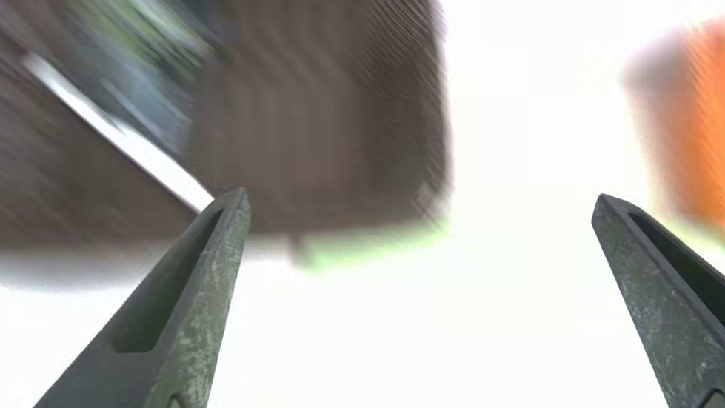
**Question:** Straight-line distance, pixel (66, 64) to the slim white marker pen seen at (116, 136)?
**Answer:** 6.9 cm

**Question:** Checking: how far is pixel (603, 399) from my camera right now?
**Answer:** 36.1 cm

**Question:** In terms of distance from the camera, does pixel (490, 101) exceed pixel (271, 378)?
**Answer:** yes

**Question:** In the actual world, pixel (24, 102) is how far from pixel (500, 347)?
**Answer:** 39.3 cm

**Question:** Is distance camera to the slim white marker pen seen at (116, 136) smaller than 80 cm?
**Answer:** yes

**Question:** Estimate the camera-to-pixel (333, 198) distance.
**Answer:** 36.8 cm

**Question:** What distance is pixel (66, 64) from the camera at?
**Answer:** 36.5 cm

